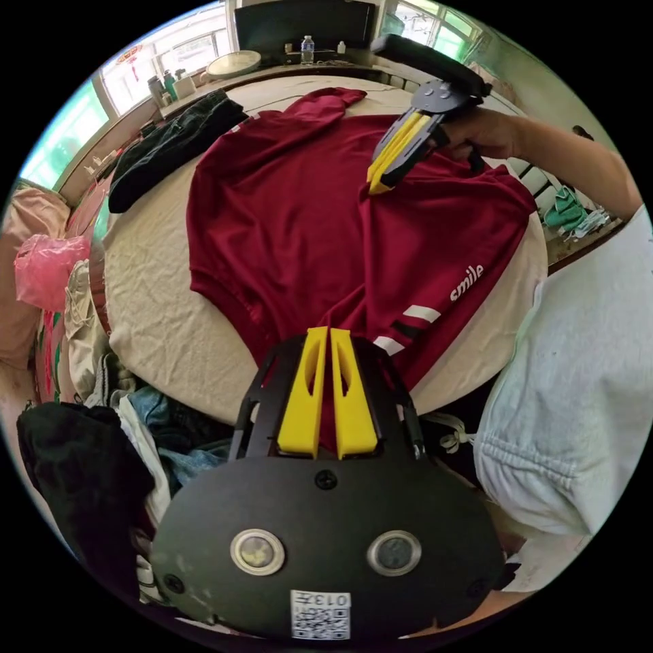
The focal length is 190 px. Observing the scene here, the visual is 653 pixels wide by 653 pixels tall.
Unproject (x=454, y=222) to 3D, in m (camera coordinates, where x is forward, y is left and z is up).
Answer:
(0.219, -0.184, 0.162)

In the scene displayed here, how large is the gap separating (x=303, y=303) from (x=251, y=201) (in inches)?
6.68

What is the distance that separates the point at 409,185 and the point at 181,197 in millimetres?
369

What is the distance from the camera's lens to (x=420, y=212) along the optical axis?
214 millimetres

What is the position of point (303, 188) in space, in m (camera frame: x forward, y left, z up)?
(0.222, 0.037, 0.199)

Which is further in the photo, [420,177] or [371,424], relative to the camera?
[420,177]

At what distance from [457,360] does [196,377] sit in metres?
0.312

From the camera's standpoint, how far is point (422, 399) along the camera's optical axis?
0.199 meters

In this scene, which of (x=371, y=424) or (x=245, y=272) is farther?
(x=245, y=272)

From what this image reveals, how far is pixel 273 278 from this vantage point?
196mm

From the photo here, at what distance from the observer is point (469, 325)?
0.213 meters

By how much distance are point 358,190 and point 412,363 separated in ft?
0.783

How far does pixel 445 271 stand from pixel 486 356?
12.9 centimetres

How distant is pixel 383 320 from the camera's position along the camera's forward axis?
193 millimetres

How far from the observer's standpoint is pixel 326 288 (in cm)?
20.2

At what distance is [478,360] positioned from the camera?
208 millimetres

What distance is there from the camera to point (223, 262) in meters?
0.194

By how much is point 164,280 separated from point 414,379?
0.340 m

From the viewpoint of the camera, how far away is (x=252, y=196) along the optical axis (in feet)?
0.709

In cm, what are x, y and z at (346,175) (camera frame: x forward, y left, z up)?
(23.0, -2.5, 23.4)

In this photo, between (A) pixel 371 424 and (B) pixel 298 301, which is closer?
(A) pixel 371 424
